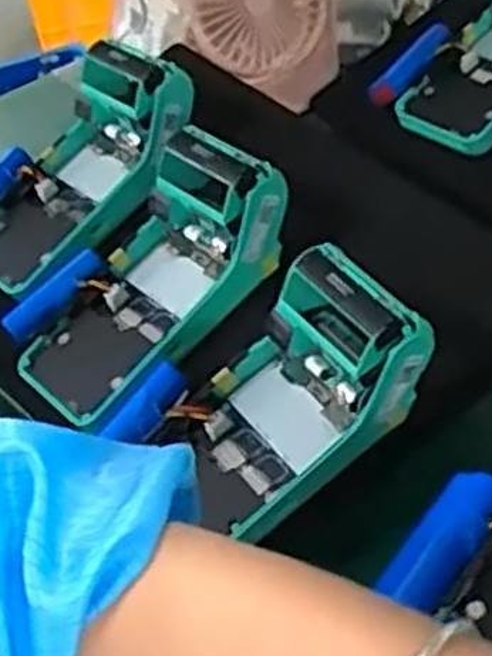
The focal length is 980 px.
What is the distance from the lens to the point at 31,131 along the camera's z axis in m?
0.824

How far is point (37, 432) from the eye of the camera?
0.932 feet

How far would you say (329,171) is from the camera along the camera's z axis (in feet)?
1.914

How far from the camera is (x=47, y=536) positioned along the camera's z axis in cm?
25.2

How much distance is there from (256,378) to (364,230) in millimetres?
113

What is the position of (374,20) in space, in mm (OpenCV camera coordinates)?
(107, -255, 816)

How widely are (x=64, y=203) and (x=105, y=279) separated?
0.091m

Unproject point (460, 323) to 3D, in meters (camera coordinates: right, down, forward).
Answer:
(0.111, -0.002, 0.505)

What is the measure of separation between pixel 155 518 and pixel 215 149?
11.61 inches

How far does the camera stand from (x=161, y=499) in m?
0.277

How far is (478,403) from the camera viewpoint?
1.874 ft

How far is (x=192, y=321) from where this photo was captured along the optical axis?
1.708ft

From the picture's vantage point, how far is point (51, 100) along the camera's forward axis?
81.5 cm

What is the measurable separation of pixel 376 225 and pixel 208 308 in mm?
109

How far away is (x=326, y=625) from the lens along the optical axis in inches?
10.39

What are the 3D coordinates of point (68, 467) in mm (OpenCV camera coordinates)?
(-52, 41, 285)

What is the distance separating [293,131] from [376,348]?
0.227m
